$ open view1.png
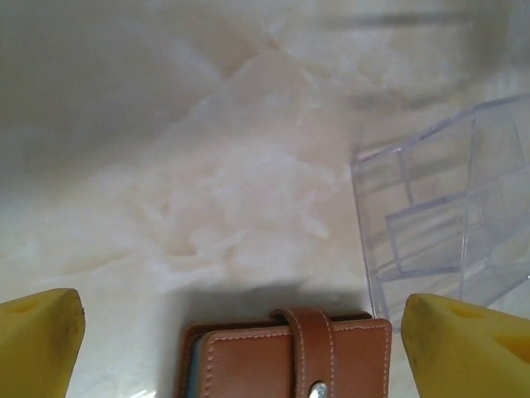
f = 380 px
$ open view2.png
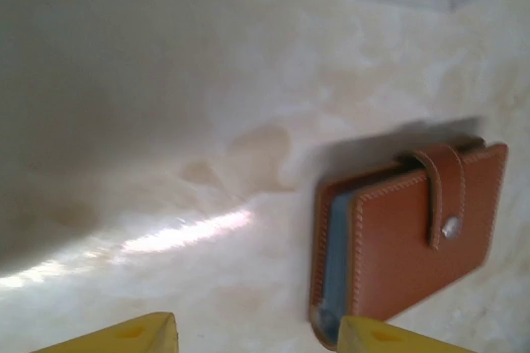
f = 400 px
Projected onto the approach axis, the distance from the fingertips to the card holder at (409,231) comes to 65 millimetres.
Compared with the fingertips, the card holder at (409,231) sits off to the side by 59 millimetres to the right.
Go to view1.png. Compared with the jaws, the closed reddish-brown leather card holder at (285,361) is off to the right.
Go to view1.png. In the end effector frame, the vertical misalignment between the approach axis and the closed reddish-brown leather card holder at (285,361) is 66 millimetres down.
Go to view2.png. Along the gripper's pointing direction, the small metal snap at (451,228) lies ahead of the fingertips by 73 millimetres.
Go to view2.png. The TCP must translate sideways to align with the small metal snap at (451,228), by 81 millimetres to the right.
